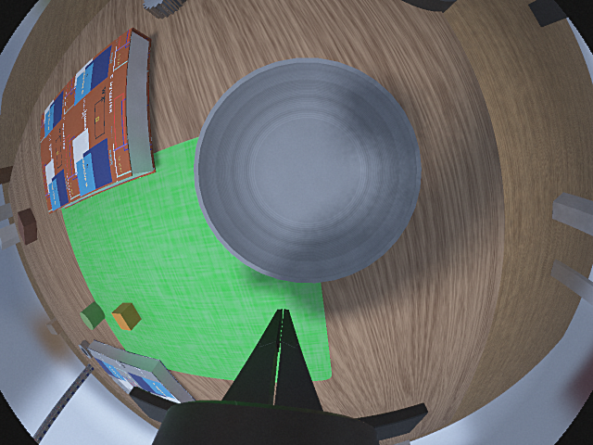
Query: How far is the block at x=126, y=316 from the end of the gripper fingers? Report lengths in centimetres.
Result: 18.6cm
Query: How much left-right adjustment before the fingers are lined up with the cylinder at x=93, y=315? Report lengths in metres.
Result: 0.272m left
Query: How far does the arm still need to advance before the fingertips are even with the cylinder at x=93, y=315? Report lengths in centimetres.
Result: 1.9cm
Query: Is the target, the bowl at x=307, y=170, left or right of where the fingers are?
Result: right
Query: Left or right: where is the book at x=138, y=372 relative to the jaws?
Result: left
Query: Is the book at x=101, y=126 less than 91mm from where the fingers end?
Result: no
